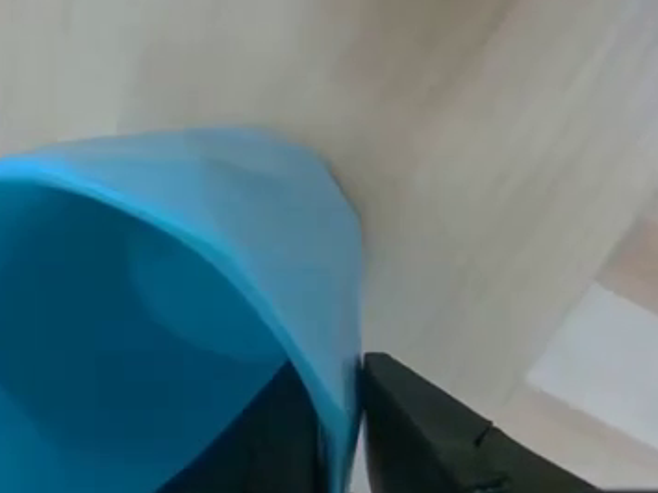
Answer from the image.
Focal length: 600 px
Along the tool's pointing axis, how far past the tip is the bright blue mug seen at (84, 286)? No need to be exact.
4cm

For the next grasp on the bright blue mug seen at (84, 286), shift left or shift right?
Left

